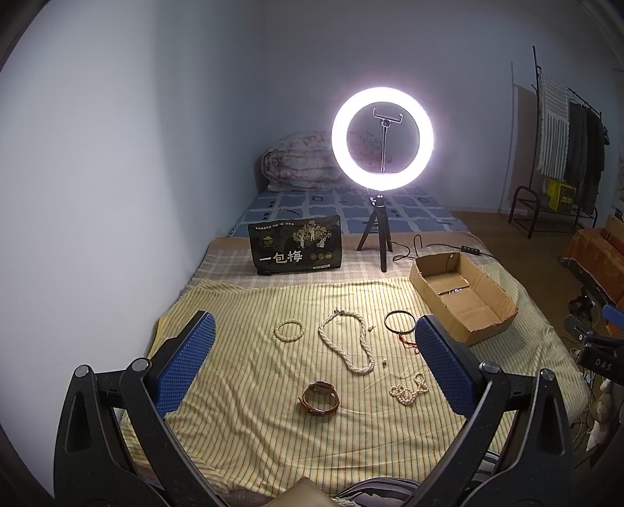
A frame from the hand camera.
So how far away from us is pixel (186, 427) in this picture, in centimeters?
I'd estimate 26.7 cm.
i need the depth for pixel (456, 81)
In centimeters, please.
133.6 cm, roughly.
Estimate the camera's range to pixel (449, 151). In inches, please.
I'd say 65.4 in.
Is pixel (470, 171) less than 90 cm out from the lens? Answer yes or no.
no
